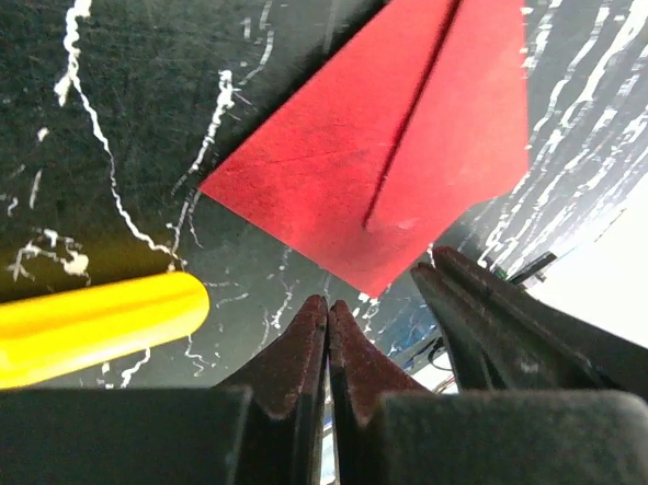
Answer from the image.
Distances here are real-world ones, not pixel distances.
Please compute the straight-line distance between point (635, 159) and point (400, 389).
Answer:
53.3 cm.
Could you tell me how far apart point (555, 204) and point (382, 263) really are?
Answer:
24.1 cm.
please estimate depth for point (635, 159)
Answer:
49.1 cm.
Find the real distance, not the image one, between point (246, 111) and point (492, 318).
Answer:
10.4 cm.
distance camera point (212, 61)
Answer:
10.1 cm.
